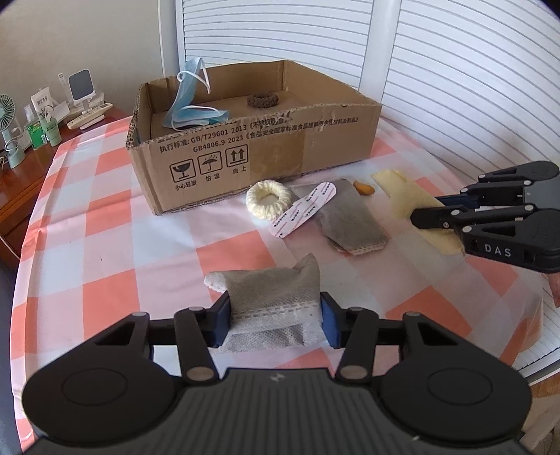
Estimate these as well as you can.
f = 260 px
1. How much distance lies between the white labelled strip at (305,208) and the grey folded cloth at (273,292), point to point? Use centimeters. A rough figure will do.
Roughly 10 centimeters
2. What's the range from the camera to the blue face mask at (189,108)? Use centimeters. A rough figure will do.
Roughly 30 centimeters
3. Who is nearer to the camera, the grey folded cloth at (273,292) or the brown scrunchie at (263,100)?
The grey folded cloth
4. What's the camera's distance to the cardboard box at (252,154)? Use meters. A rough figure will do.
Roughly 0.22 meters
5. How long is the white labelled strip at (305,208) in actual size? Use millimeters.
Roughly 69 millimeters
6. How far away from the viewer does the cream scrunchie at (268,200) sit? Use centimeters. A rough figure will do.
Roughly 23 centimeters
